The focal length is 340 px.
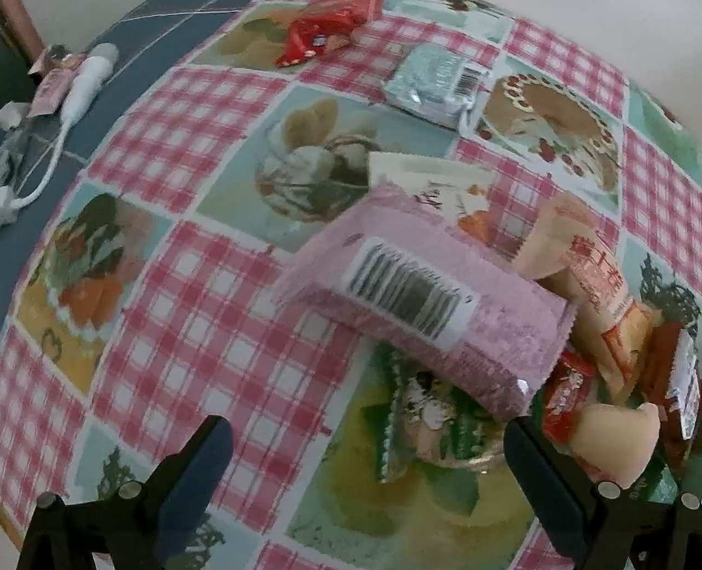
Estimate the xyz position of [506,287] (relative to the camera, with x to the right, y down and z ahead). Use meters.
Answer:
(0.049, 0.000, 0.100)

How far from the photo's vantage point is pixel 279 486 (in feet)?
0.417

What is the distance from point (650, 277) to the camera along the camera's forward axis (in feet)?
0.517

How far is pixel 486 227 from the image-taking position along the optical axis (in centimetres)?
14.6

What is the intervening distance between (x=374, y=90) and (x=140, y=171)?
16.3 cm

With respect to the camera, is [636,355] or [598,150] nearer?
[636,355]

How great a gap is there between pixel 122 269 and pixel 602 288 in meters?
0.242

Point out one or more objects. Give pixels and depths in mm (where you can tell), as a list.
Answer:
- silver packet (437, 82): 171 mm
- red wrapper (327, 29)
- pink packet (423, 299): 97 mm
- green-edged clear packet (423, 425)

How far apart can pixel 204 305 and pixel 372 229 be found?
0.096m

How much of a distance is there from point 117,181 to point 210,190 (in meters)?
0.082

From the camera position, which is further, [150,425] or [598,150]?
[598,150]

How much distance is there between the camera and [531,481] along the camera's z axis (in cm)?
7.5

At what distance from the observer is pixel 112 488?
12.2 cm

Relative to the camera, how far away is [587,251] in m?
0.118

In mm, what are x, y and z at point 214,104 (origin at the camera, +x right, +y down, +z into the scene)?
(-96, -130, 201)

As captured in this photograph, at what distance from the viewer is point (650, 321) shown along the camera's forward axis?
0.122 metres

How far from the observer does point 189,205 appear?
0.173 metres

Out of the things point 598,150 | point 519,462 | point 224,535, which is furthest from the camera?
point 598,150
